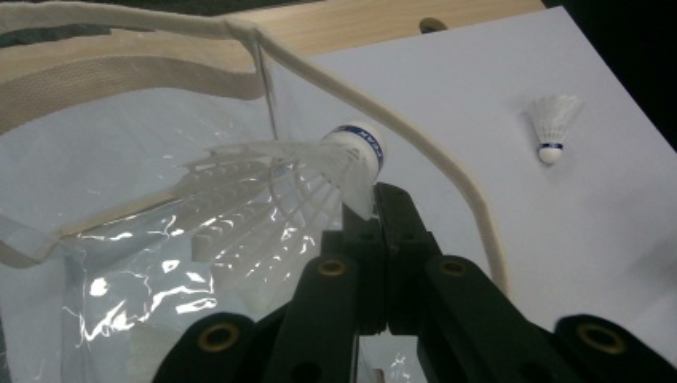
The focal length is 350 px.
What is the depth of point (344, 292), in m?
0.07
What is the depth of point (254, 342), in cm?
5.7
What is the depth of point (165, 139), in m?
0.34
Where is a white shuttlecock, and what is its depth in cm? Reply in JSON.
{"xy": [553, 110], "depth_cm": 42.6}
